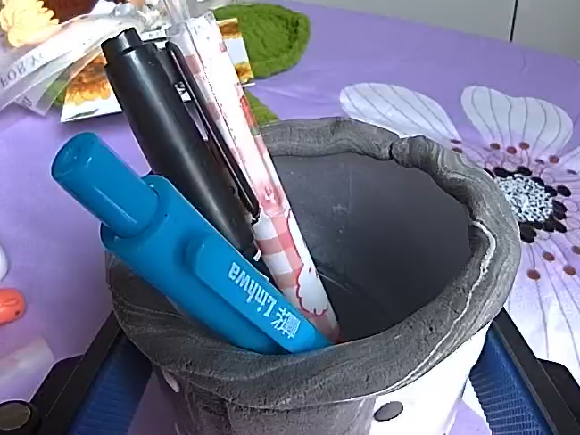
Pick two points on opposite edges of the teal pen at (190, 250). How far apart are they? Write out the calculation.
Physical size ≈ 1.1 cm
Edge pixels: (155, 287), (214, 227)
Size in the image = √((214 − 155)² + (287 − 227)²) = 84 px
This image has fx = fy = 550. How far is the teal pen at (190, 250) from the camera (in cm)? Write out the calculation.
Distance = focal length × physical size / size in the image = 550 × 1.1 / 84 = 7.2 cm
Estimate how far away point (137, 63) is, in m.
0.079
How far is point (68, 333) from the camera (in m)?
0.185
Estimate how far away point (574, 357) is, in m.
0.177
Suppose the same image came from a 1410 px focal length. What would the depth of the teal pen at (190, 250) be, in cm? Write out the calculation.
Distance = focal length × physical size / size in the image = 1410 × 1.1 / 84 = 18.5 cm
